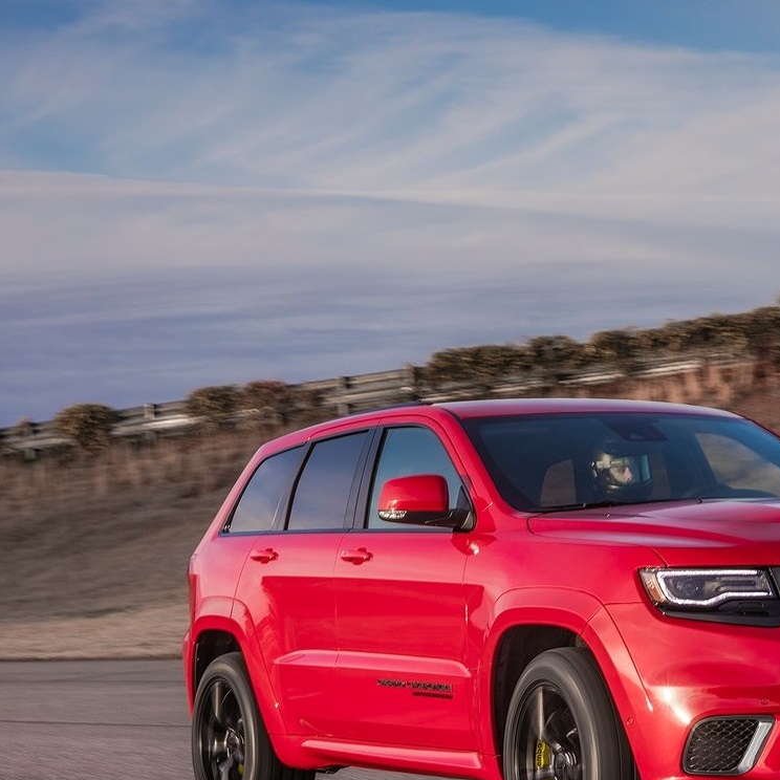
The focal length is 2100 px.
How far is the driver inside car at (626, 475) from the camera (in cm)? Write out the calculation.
Edge pixels: (620, 440), (620, 503)
True size ≈ 23.4 cm
Size in pixels = 503 − 440 = 63 px
Distance = focal length × true size / size in pixels = 2100 × 23.4 / 63 = 780.0 cm
